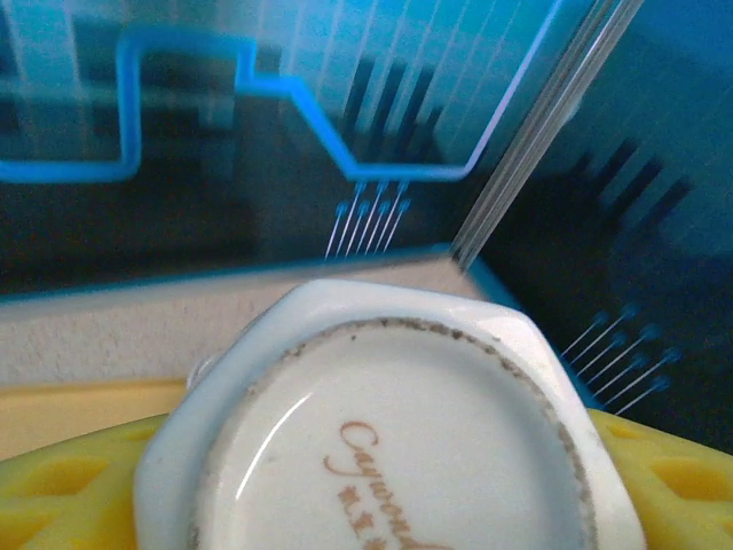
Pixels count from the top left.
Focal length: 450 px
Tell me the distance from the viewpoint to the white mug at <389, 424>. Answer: About 2.1 inches.
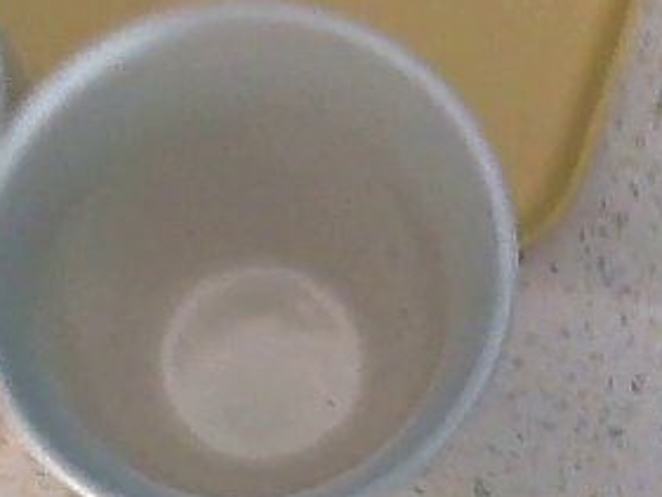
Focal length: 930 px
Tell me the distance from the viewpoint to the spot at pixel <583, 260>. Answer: About 9.7 inches.
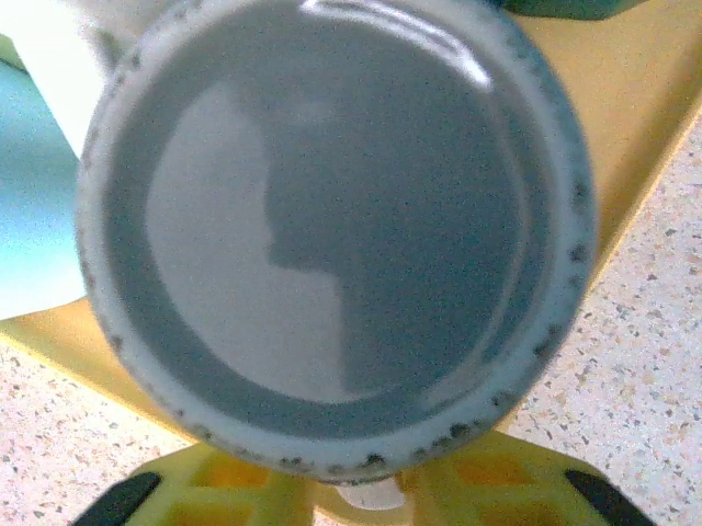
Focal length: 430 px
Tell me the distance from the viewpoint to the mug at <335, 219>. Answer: About 2.6 inches.
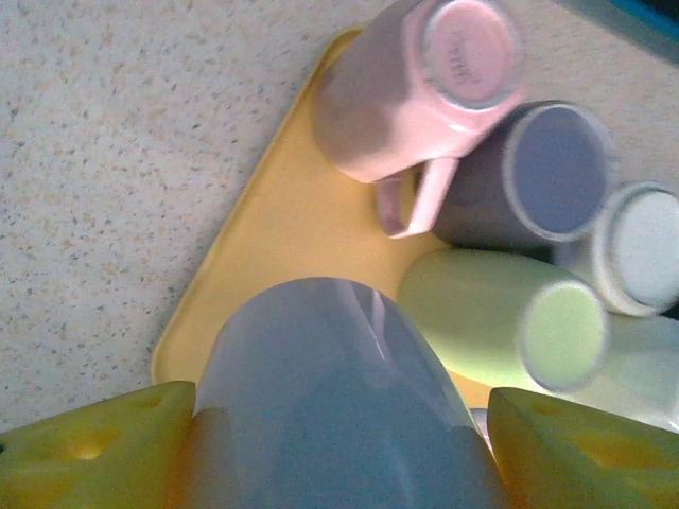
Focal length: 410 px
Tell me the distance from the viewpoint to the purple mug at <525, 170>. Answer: About 8.2 inches.
